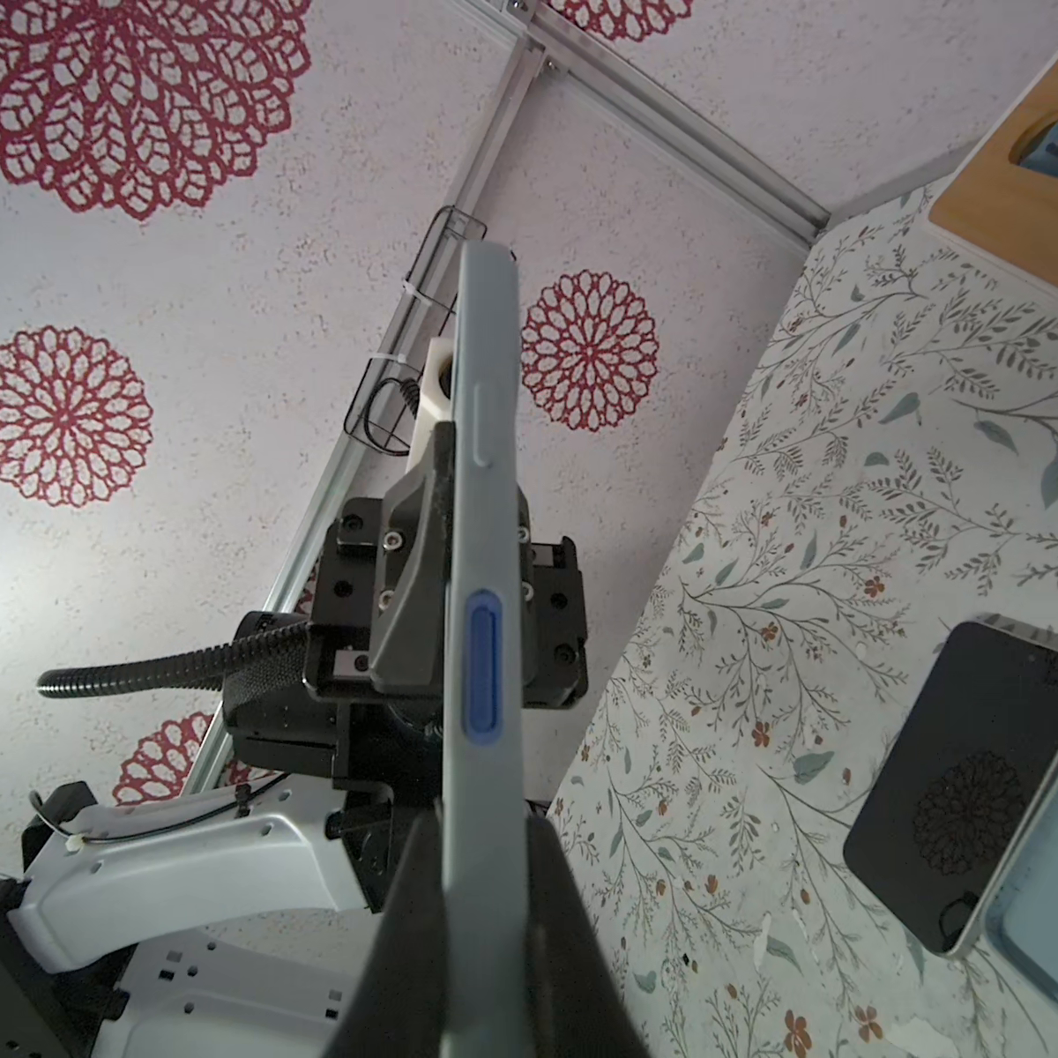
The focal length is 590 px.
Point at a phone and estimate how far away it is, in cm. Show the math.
Pixel: (990, 729)
Edges: (894, 914), (1040, 632)
Apparent size = √((1040 − 894)² + (914 − 632)²) = 318 px
Actual size ≈ 15.2 cm
Depth = focal length × actual size ÷ apparent size = 590 × 15.2 ÷ 318 = 28.2 cm
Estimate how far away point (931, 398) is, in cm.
42.2
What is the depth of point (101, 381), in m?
0.608
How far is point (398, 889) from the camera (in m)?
0.081
